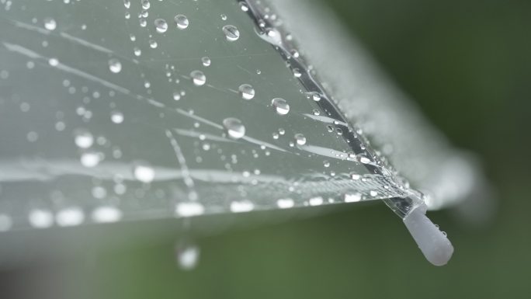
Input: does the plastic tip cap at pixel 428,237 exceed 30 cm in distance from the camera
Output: no
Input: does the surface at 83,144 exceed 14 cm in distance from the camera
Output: yes
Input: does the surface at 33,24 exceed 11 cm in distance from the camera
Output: yes
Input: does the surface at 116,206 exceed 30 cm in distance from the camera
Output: no
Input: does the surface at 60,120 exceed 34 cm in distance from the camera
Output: no
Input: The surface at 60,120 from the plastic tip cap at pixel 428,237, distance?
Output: 3.6 in
